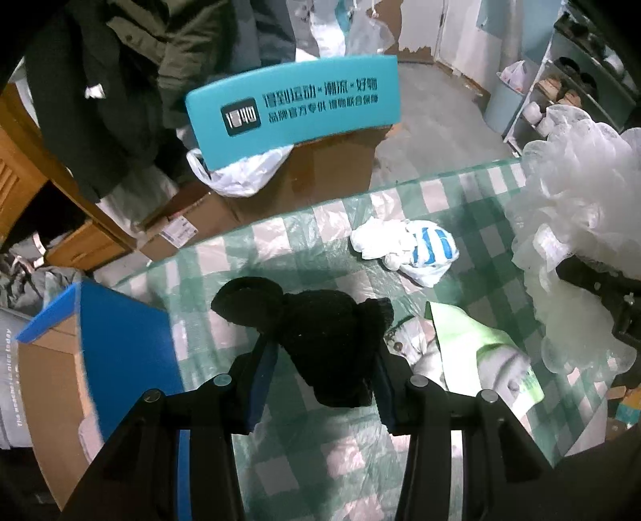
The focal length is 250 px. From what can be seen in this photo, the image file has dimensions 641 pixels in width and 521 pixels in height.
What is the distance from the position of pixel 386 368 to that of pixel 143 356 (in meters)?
0.18

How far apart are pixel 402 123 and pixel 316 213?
875 mm

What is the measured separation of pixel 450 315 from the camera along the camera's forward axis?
0.19 metres

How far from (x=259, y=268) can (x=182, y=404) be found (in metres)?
0.16

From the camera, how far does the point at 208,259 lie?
21.5 cm

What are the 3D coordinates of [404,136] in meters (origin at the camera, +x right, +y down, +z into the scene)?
(0.321, -0.506, 0.793)

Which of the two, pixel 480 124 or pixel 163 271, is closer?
pixel 163 271

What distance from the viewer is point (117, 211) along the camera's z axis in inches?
18.00

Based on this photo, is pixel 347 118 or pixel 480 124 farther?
pixel 480 124

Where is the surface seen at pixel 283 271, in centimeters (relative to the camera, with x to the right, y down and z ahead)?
(-3.2, 0.2, 21.9)

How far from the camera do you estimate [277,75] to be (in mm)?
261

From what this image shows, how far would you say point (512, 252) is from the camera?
0.757 feet

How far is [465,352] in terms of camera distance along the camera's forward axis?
0.532 feet

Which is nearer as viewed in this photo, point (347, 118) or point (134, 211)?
point (347, 118)

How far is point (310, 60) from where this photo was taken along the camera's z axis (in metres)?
0.26

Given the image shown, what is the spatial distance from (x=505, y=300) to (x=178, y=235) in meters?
0.66

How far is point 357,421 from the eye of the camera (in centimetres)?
17.8
